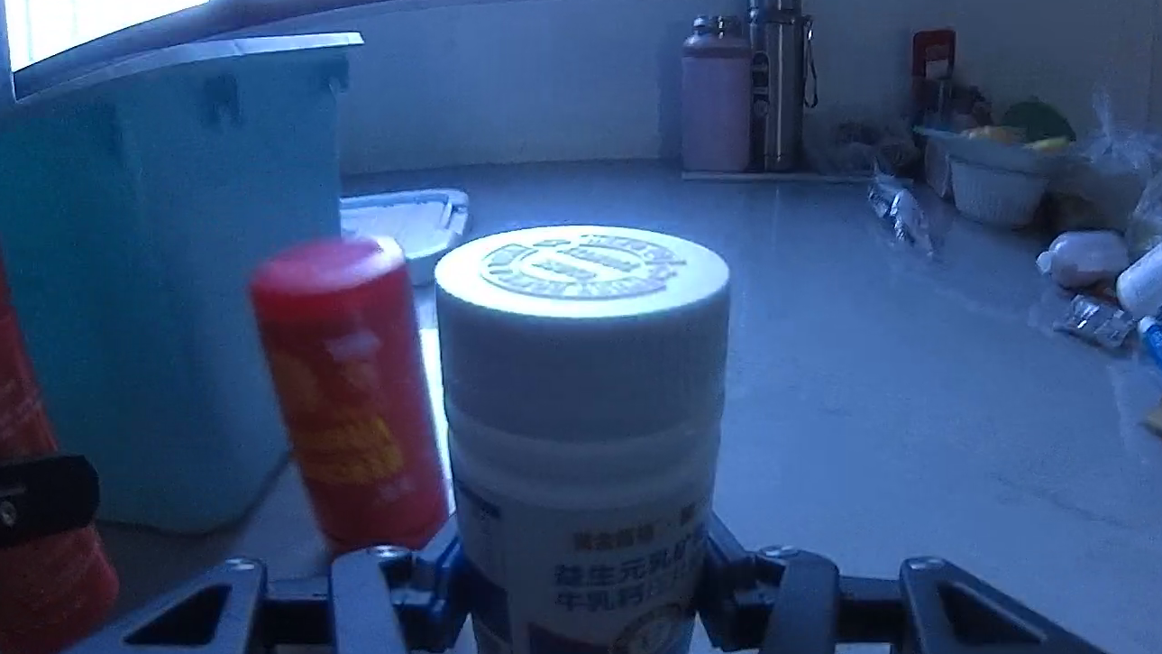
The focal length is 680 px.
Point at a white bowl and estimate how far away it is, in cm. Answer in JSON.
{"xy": [1000, 182], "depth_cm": 55.3}
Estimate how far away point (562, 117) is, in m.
0.84
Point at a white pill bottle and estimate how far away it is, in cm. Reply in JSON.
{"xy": [585, 444], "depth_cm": 8.4}
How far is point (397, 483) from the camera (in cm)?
20.4
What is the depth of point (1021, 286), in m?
0.43
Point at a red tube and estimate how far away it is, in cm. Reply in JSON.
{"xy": [351, 399], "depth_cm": 18.5}
